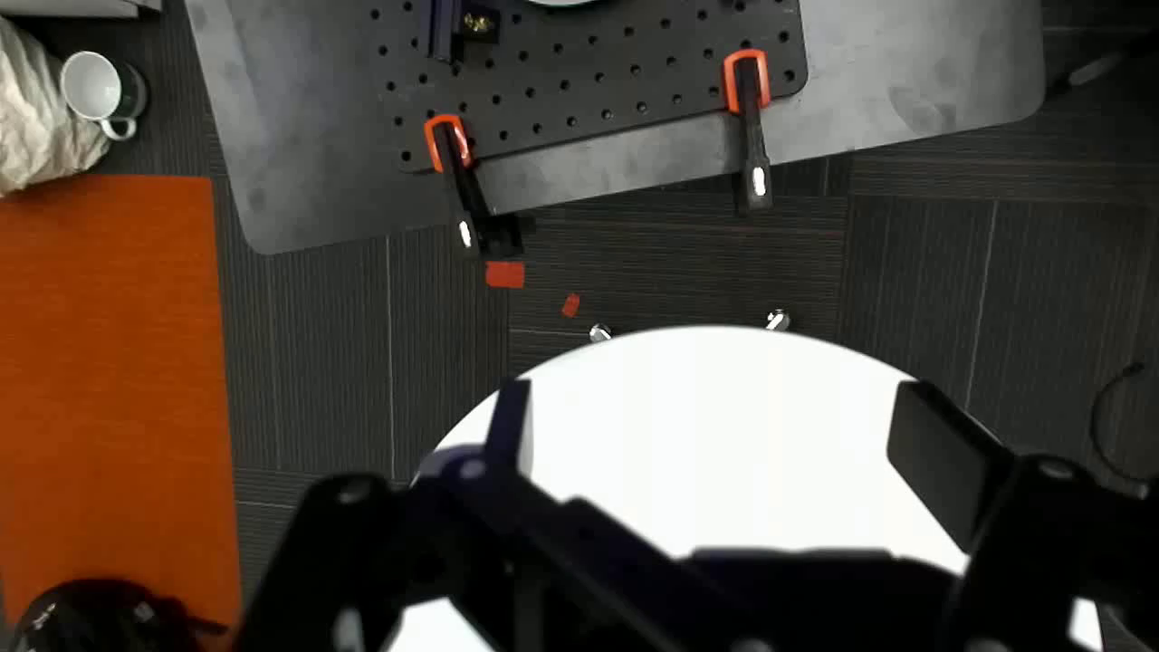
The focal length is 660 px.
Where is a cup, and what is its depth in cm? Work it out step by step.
Position in the image: (102, 82)
Edges: (91, 120), (113, 60)
Span in the image = sqrt((113 - 91)**2 + (120 - 60)**2) = 64 px
True span ~ 11.5 cm
Distance = focal length * true span / span in the image = 660 * 11.5 / 64 = 118.6 cm
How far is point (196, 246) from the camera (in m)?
1.310
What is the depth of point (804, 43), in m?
0.433
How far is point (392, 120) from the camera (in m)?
0.485
